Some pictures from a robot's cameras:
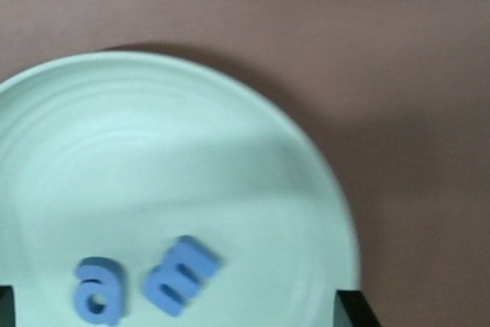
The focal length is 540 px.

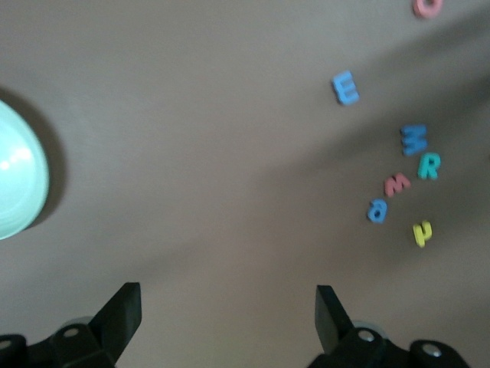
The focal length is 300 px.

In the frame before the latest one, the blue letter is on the left.
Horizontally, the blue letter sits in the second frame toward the right.
